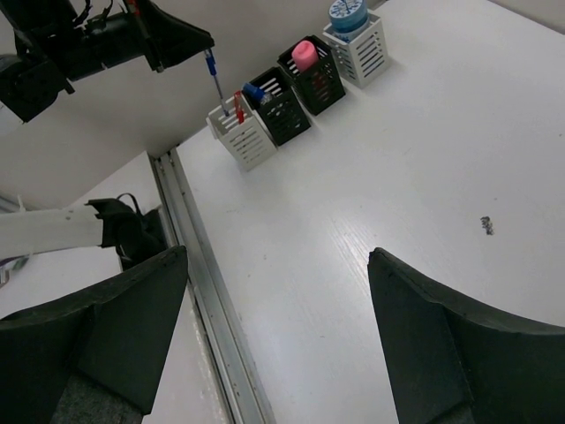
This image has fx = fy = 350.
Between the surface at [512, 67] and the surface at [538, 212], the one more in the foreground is the surface at [538, 212].
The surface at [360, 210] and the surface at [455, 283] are 7 inches apart.
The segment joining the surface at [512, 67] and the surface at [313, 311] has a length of 20 inches.
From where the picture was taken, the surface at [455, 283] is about 18 inches away.
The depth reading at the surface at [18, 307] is 30 inches.
